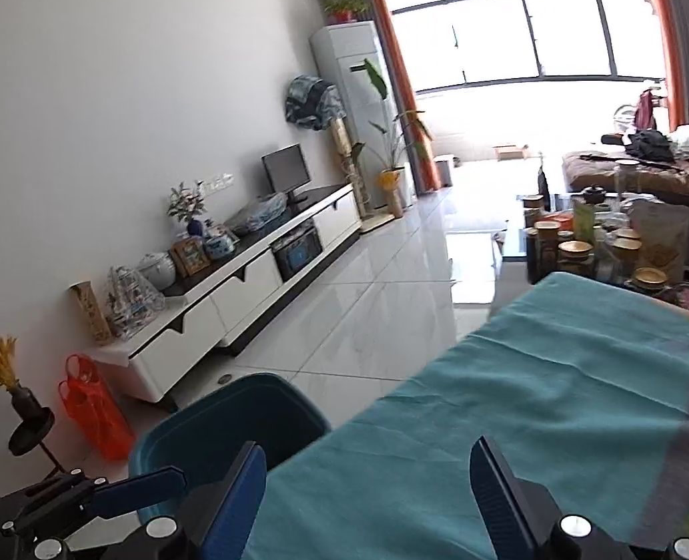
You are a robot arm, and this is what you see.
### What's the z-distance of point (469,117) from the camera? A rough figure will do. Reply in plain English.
Its depth is about 4.6 metres.

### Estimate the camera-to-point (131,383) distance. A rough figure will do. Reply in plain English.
About 1.5 metres.

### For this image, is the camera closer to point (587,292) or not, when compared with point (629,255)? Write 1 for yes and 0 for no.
1

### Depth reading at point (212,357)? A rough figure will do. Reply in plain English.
Looks like 2.0 metres.

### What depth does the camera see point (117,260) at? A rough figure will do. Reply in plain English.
Point (117,260) sits about 1.7 metres away.

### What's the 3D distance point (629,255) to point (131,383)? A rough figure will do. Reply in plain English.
Roughly 1.7 metres in a straight line.

